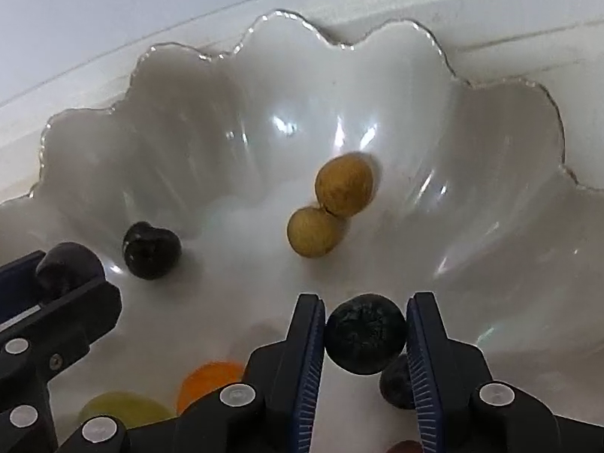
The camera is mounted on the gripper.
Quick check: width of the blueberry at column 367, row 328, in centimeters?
Just about 2.2 cm.
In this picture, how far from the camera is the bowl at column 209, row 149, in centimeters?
Looks like 22.1 cm.
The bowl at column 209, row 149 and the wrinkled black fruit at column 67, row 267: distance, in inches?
I'd say 4.0 in.
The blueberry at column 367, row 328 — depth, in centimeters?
Approximately 11.4 cm.
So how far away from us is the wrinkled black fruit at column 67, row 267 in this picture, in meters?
0.132 m or so.
